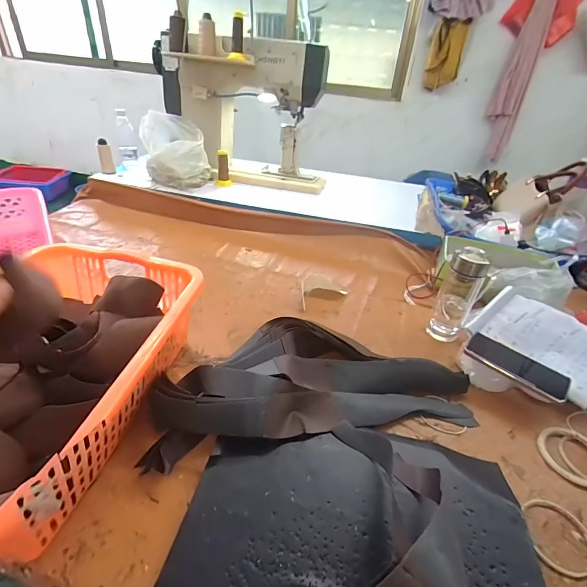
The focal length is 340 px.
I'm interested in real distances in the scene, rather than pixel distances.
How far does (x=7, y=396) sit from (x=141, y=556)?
237 millimetres

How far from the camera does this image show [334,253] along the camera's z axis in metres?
1.057

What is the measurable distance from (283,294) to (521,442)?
1.755 feet

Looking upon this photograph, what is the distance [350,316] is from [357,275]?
0.795 ft

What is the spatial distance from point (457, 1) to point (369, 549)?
87.02 inches

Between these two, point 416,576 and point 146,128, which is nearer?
point 416,576

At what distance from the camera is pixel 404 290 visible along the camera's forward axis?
910 millimetres

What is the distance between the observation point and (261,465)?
468 millimetres

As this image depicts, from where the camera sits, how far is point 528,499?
18.72 inches

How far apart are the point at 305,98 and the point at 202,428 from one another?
3.572ft

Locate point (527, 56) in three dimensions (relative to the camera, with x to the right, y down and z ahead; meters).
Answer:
(1.193, -1.211, 1.761)

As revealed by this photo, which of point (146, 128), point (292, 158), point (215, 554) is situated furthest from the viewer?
point (292, 158)

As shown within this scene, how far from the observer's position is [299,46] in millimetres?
1085

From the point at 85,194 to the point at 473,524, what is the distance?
4.589 ft

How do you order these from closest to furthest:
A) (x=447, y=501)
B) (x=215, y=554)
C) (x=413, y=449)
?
(x=215, y=554), (x=447, y=501), (x=413, y=449)

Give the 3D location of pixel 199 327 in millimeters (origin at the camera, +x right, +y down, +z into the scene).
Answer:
(-197, 70, 720)

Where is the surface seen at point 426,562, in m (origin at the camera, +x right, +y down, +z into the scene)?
(0.117, 0.236, 0.302)

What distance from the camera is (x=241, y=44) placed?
1.071 m

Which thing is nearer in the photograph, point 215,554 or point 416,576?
point 416,576

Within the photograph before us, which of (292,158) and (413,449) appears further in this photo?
(292,158)

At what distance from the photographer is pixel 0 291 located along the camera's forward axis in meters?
0.277

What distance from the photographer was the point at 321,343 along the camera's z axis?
2.103 ft

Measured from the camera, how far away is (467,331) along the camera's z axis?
0.739 m
